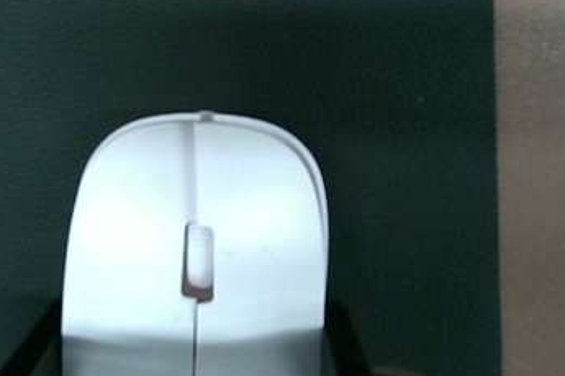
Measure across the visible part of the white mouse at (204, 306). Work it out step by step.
Physical size ≈ 5.8 cm
Edges: (63, 306), (323, 306)
Size in pixels = 323 − 63 = 260 px
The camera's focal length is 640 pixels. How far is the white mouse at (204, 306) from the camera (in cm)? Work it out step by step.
Depth = focal length × physical size / size in pixels = 640 × 5.8 / 260 = 14.3 cm
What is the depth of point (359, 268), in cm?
16.0
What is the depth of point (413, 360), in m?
0.164
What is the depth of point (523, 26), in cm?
15.3
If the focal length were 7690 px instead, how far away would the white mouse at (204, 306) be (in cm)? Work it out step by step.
Depth = focal length × physical size / size in pixels = 7690 × 5.8 / 260 = 171.5 cm
